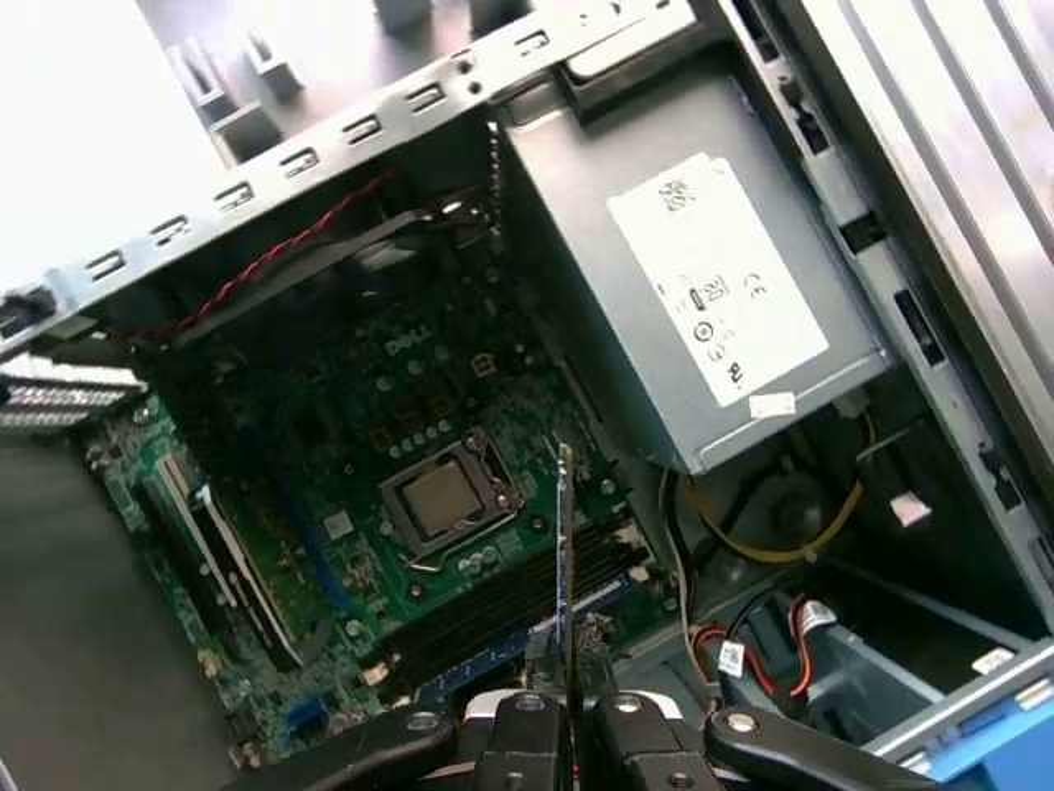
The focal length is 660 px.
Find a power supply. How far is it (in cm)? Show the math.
Location: (708, 297)
Edge pixels: (616, 107), (768, 434)
Apparent span = √((768 - 616)² + (434 - 107)²) = 361 px
True span ≈ 12.0 cm
Distance = focal length · true span / apparent span = 660 · 12.0 / 361 = 21.9 cm
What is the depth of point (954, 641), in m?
0.247
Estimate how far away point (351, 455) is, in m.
0.353
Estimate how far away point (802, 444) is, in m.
0.372
